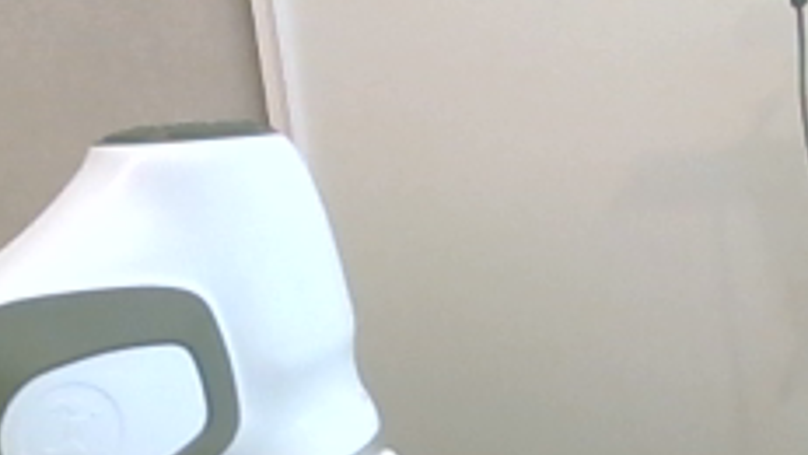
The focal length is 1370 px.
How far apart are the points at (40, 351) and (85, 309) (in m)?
0.02
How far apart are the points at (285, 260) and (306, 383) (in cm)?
4.6
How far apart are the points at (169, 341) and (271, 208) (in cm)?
6.3
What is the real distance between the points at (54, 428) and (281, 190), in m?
0.12
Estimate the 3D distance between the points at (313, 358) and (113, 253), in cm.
8.2
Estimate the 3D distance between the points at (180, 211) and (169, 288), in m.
0.03
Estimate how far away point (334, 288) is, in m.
0.50
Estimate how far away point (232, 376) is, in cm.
47.0
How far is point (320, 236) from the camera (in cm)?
49.8
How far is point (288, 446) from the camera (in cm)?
49.7
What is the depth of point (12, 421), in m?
0.43
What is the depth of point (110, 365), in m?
0.44
